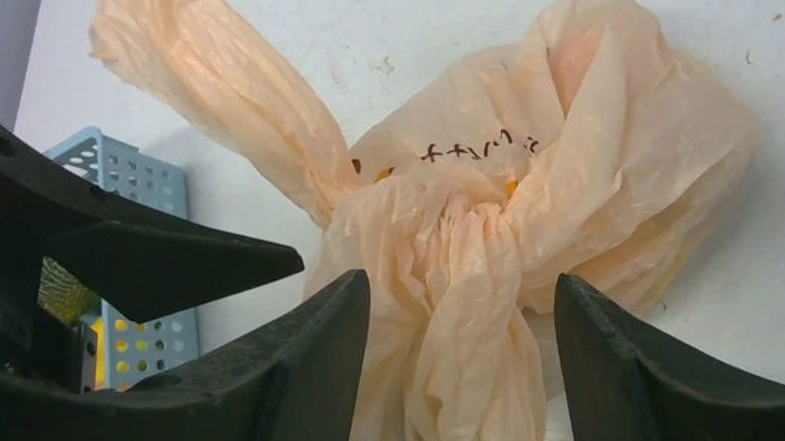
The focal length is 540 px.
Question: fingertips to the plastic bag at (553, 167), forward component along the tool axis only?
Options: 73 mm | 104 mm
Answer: 73 mm

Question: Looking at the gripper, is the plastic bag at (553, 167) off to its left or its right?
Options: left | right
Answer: right

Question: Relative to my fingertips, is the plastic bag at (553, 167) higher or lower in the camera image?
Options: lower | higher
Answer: higher

